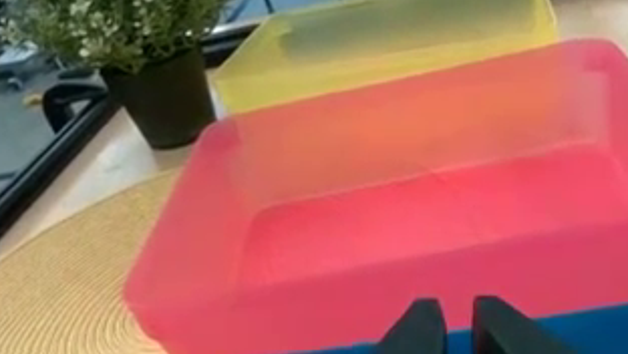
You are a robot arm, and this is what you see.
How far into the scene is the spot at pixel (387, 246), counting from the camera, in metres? approx. 0.38 metres
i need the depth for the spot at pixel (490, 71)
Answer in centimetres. approx. 41 centimetres
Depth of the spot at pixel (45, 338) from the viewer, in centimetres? approx. 41 centimetres
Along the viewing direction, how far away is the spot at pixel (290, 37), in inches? approx. 26 inches
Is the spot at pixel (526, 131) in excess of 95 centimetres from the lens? no
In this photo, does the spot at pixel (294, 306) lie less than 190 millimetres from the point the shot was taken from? no
